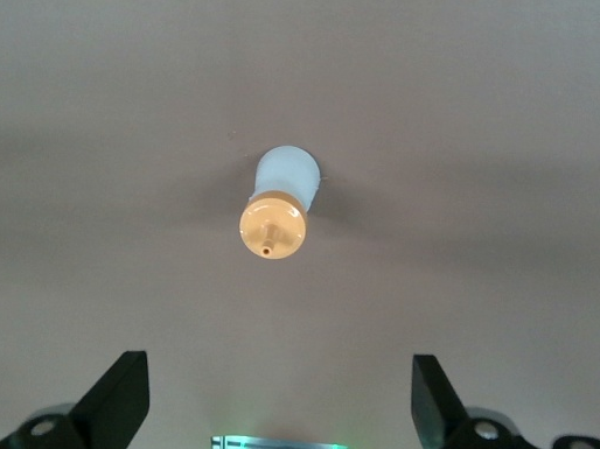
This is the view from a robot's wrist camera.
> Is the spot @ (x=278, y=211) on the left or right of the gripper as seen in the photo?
left
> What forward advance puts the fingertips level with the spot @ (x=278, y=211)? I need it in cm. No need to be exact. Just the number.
20
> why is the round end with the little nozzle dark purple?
it isn't dark purple, the end with the nozzle is a light orange.
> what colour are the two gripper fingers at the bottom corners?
they're black.
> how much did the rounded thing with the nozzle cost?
can't tell from the photo
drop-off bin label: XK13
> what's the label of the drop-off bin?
the drop-off bin label is XK13.
